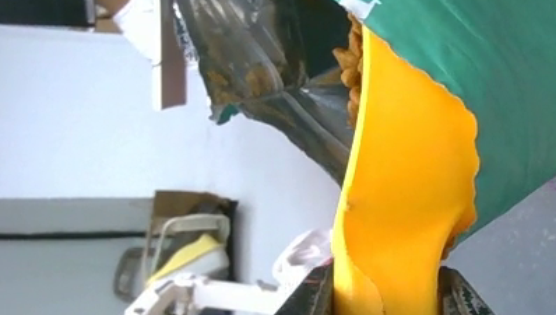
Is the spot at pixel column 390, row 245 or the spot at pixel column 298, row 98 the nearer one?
the spot at pixel column 390, row 245

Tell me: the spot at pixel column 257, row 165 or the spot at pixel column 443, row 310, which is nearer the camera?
the spot at pixel column 443, row 310

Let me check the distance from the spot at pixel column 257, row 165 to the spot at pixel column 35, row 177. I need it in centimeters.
88 centimetres

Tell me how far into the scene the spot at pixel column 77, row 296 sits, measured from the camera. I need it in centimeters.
271 centimetres

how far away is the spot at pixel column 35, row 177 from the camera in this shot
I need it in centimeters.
263 centimetres

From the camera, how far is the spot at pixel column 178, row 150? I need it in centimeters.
276 centimetres

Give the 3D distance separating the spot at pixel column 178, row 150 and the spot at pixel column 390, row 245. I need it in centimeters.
267 centimetres

